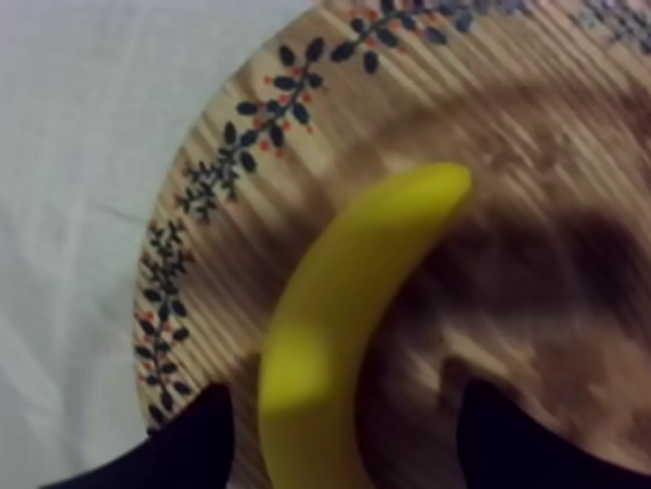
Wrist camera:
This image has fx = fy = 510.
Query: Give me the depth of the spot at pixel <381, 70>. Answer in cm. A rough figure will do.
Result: Estimated at 17 centimetres.
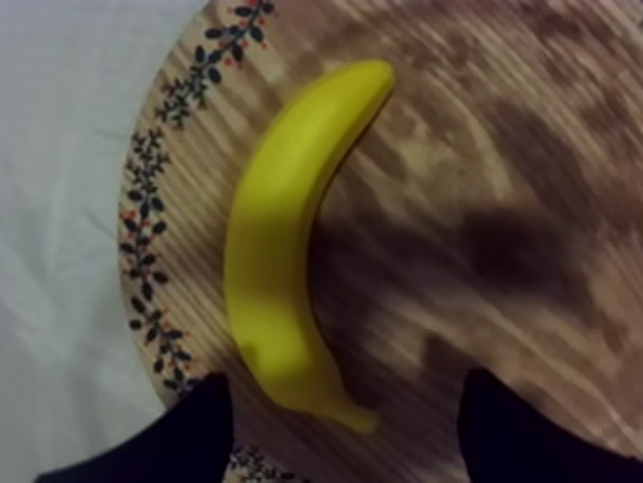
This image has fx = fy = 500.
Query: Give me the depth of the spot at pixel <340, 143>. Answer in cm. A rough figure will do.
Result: Estimated at 20 centimetres.
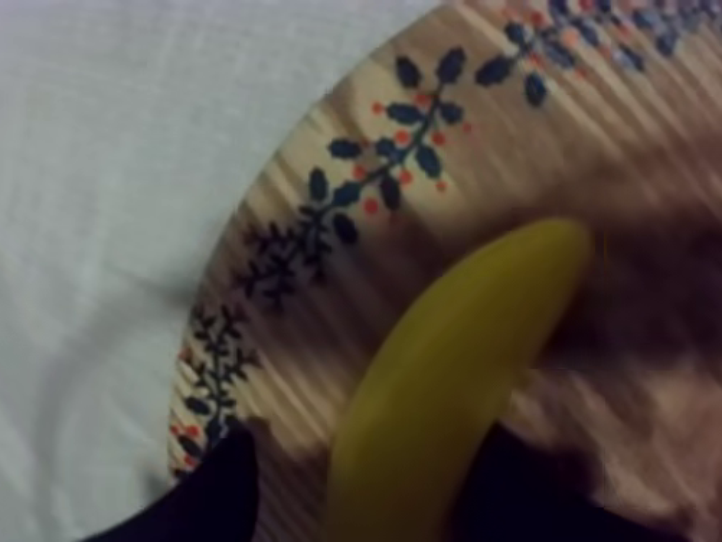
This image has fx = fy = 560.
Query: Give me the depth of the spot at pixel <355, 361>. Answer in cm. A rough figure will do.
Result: Estimated at 15 centimetres.
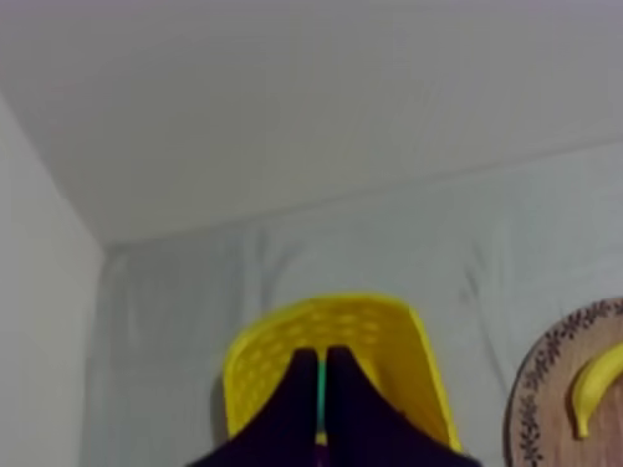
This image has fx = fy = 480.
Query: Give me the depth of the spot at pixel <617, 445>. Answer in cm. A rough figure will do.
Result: Estimated at 39 centimetres.
